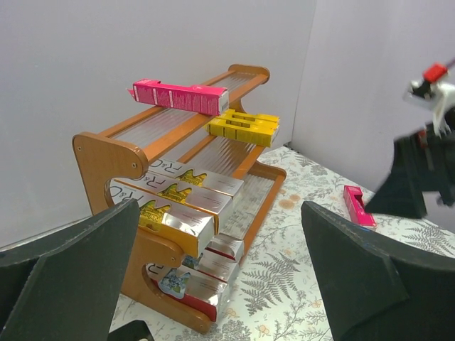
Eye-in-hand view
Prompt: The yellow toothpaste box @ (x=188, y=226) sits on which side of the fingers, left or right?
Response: Left.

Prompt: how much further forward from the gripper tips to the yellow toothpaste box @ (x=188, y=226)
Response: Approximately 9.4 centimetres.

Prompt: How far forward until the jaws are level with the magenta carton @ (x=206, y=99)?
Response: Approximately 27.2 centimetres.

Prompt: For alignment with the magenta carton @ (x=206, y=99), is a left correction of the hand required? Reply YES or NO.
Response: YES.

